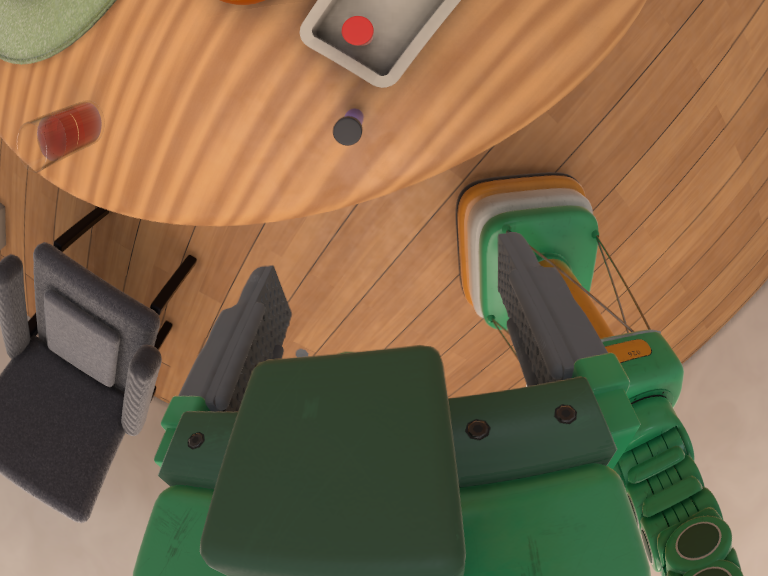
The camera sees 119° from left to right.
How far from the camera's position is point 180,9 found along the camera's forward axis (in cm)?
30.7

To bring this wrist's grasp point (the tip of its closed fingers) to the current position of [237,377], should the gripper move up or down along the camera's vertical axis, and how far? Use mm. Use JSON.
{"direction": "down", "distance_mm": 33}

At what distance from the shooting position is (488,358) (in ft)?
5.548

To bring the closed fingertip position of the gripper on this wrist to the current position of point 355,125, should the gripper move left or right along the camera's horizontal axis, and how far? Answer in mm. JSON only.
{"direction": "left", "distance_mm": 28}

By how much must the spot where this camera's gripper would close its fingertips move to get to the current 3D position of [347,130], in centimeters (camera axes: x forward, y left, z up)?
(16.9, 3.6, 14.4)

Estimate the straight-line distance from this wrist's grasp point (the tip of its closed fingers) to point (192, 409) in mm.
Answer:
96

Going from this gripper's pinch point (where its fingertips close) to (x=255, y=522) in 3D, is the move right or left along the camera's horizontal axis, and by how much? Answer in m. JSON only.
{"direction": "left", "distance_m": 0.016}

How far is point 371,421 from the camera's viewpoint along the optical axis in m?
0.046

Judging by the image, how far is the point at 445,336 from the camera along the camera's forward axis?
160.5cm

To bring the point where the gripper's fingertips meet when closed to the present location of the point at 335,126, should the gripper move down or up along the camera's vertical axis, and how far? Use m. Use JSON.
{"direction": "up", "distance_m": 0.147}

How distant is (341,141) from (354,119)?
25 mm

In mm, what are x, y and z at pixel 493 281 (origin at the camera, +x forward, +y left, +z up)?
(1073, -327, 19)

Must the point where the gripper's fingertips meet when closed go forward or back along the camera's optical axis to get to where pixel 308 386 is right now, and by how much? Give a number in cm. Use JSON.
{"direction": "back", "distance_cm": 10.6}

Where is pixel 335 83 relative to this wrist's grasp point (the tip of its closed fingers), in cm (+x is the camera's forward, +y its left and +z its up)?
(21.9, 5.7, 22.9)

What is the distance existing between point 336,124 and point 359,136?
0.025 m

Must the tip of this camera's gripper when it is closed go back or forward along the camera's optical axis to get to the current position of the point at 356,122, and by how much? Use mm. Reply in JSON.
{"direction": "forward", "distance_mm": 164}

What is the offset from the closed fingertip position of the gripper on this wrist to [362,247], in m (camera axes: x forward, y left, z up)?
(1.191, 0.080, 0.143)

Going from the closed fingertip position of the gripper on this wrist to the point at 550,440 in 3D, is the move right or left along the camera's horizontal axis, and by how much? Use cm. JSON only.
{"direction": "right", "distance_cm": 2.9}

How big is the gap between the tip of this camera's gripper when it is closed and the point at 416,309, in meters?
1.368
